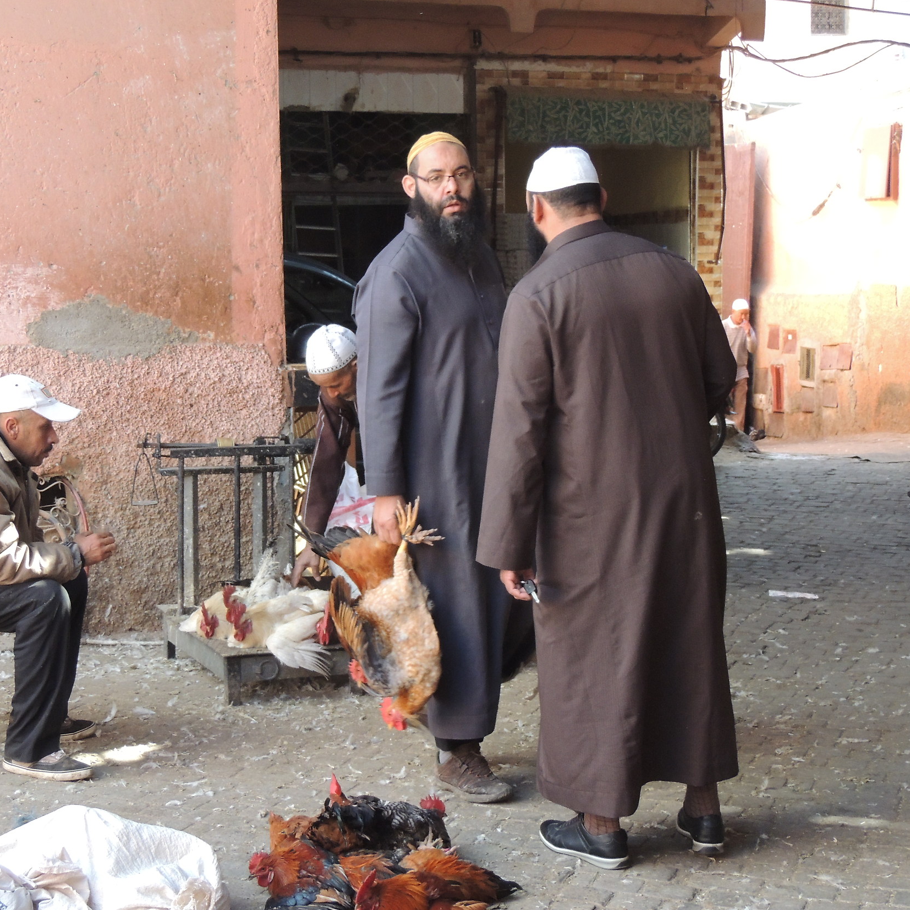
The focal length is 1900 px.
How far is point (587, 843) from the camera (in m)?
4.588
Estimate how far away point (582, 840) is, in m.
4.588
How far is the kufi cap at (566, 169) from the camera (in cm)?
478.1
